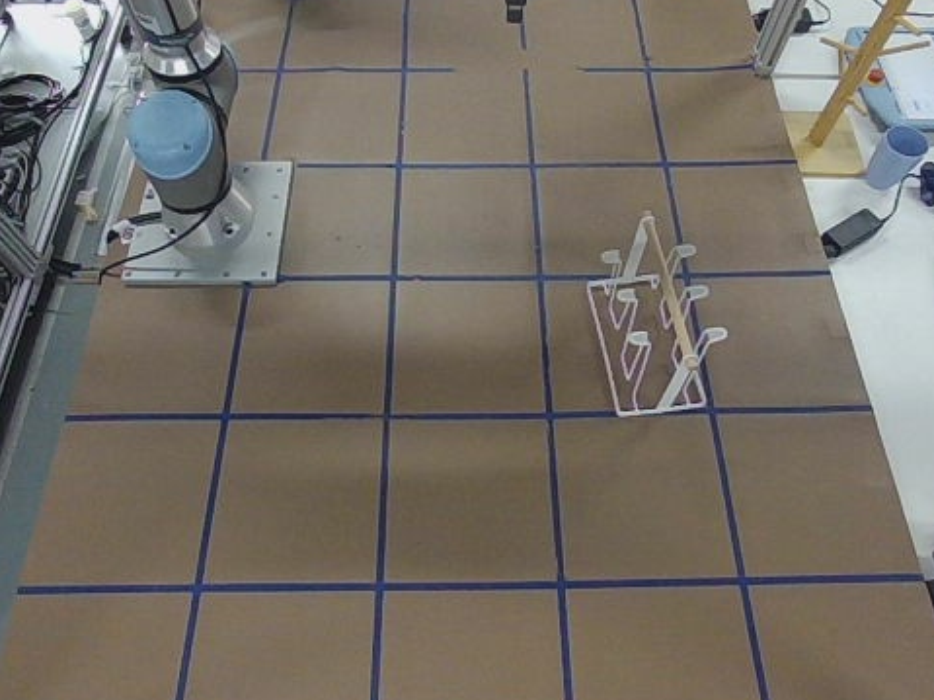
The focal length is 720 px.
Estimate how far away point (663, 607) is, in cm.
92.9
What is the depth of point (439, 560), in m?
0.959
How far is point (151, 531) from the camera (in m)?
0.981
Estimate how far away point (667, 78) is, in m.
1.400
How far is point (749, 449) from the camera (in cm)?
103.1
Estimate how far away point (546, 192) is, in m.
1.261
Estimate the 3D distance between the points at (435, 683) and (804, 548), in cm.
51.5
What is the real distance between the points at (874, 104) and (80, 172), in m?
2.170
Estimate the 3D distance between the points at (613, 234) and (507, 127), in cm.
29.8
